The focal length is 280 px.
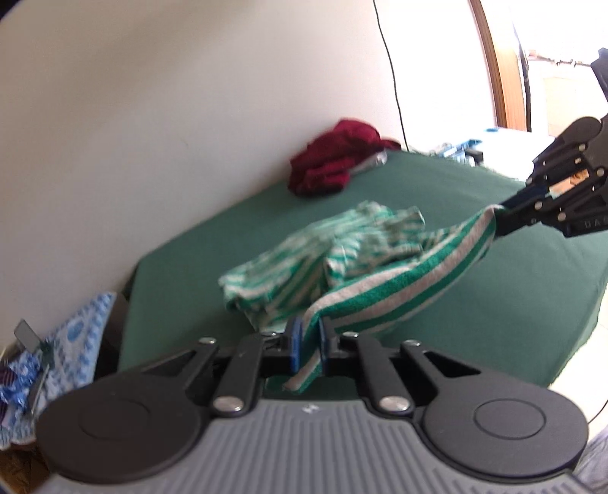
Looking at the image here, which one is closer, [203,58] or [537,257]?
[537,257]

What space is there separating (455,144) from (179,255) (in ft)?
3.482

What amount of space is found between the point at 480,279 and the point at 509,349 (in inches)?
3.88

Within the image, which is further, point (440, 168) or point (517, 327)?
point (440, 168)

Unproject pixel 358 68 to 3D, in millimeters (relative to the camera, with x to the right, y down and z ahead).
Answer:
(146, -592, 755)

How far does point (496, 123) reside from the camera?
3.624 feet

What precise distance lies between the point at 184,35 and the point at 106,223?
1.802ft

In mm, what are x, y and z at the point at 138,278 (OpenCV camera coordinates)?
(-422, 59, 591)

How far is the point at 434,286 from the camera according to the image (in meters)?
0.180

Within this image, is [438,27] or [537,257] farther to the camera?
[438,27]

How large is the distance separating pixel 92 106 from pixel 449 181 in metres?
0.864

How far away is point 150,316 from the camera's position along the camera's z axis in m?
0.437

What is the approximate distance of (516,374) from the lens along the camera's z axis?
0.174m

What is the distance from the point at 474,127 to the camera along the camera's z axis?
3.456 ft

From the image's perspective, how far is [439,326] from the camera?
0.251 m

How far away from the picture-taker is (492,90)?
1.019m

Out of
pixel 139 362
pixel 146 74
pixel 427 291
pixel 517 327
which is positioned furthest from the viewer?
pixel 146 74

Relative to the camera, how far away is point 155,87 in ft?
1.803

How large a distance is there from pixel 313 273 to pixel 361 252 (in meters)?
0.058

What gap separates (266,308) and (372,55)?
883 mm

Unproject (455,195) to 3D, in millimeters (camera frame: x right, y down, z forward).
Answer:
(247, -100, 437)

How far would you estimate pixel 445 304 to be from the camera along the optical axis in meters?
0.269

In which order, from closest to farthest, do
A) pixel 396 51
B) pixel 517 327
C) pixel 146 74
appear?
1. pixel 517 327
2. pixel 146 74
3. pixel 396 51
